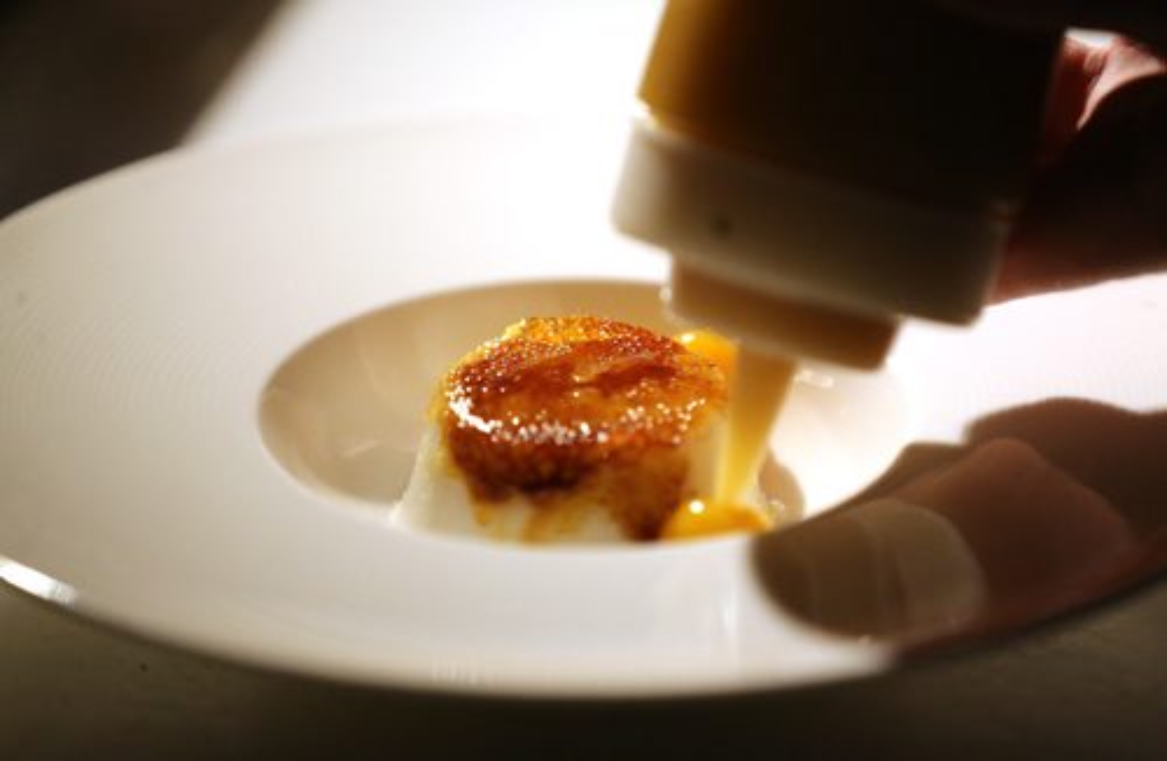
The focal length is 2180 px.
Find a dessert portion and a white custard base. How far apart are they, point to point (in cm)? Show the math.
Dessert portion: at (570, 435), depth: about 38.1 cm
White custard base: at (526, 514), depth: about 38.2 cm
Difference across the image: about 1.6 cm
Depth difference = 38.2 - 38.1 = 0.1 cm
Total distance = sqrt(difference across the image^2 + depth difference^2) = sqrt(1.6^2 + 0.1^2) = 1.6 cm
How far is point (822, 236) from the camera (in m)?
0.33
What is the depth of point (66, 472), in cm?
34.7
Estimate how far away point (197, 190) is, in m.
0.45
